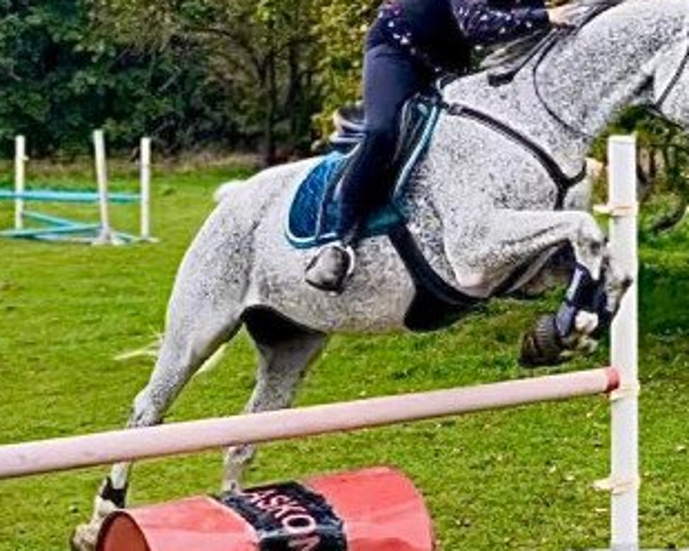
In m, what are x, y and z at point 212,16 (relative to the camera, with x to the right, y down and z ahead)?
(-2.20, -4.31, 25.12)

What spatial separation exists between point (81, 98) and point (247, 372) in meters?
19.9

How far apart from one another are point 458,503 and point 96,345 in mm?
4872

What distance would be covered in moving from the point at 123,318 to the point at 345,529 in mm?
7656

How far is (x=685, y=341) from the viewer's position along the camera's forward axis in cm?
1007

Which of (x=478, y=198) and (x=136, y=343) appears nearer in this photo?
(x=478, y=198)

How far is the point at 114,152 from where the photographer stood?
29654 millimetres

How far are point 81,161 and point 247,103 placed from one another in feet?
11.9

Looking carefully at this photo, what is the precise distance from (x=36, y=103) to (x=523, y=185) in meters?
24.7

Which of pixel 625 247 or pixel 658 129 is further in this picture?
pixel 658 129

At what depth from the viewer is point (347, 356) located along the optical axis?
10430mm

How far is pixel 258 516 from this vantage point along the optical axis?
4.41 m

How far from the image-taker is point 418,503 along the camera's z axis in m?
4.68

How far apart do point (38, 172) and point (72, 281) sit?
46.1 feet

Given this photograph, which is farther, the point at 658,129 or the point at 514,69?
the point at 658,129

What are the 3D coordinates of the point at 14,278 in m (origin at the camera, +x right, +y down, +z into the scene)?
(-3.12, 0.03, 14.42)

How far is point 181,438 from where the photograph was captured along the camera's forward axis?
158 inches

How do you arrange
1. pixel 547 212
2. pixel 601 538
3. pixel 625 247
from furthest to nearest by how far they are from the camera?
pixel 601 538 > pixel 625 247 > pixel 547 212

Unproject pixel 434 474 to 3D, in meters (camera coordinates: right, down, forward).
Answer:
(0.42, 0.93, 7.07)

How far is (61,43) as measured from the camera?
28.4m

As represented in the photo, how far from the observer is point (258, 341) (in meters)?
5.21

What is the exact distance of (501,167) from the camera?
4.18 metres

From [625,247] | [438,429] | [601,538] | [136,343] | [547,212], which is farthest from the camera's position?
[136,343]
